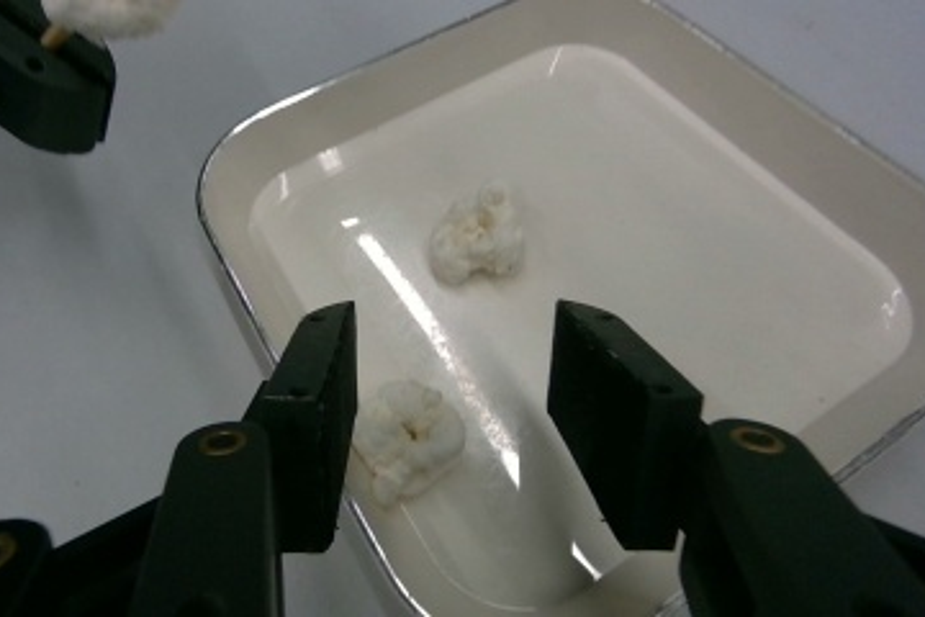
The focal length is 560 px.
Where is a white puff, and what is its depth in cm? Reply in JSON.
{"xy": [409, 430], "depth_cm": 12.7}
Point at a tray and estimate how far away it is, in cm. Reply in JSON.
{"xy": [720, 222], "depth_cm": 14.9}
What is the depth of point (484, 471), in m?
0.121
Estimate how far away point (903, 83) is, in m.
0.172
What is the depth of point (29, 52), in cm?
10.7
